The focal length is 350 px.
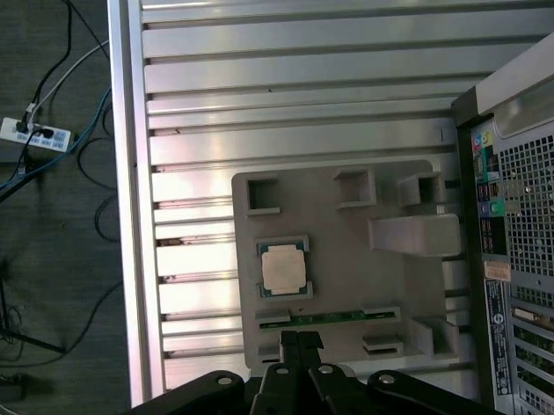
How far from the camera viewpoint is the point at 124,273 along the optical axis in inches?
14.36

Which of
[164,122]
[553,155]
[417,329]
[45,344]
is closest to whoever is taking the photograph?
[553,155]

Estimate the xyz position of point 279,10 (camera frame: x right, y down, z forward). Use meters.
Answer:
(0.002, -0.218, 0.388)

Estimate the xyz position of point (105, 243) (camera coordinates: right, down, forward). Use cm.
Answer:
(-58.1, 12.1, 116.9)

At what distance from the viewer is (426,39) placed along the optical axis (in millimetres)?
390

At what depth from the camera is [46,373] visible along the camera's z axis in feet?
3.77

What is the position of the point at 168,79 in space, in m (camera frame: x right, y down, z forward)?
(-0.118, -0.139, 0.380)

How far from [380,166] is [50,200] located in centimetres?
118.8

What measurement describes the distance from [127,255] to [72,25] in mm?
1221

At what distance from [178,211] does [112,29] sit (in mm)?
213

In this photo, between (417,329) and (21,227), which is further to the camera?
(21,227)

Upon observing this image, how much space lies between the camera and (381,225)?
335mm

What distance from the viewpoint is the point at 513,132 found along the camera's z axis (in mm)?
304

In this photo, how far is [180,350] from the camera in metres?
0.37

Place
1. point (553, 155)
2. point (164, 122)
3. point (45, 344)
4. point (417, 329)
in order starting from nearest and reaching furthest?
point (553, 155), point (417, 329), point (164, 122), point (45, 344)

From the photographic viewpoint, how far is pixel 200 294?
36.8cm

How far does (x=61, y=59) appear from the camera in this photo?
1206mm

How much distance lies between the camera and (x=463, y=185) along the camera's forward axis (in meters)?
0.36

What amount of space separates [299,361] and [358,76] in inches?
13.38

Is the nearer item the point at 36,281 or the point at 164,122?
the point at 164,122

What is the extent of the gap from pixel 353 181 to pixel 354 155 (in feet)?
0.10

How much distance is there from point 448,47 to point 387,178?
16.6cm
